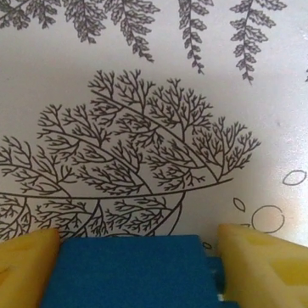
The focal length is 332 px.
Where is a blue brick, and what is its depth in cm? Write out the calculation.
Pixel: (126, 279)
Opposite edges: (49, 280), (222, 280)
Span in pixels = 222 - 49 = 173 px
Real span ≈ 4.4 cm
Distance from the camera = focal length * real span / span in pixels = 332 * 4.4 / 173 = 8.4 cm
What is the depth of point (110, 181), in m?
0.089
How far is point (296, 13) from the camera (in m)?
0.079
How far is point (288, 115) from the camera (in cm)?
8.5
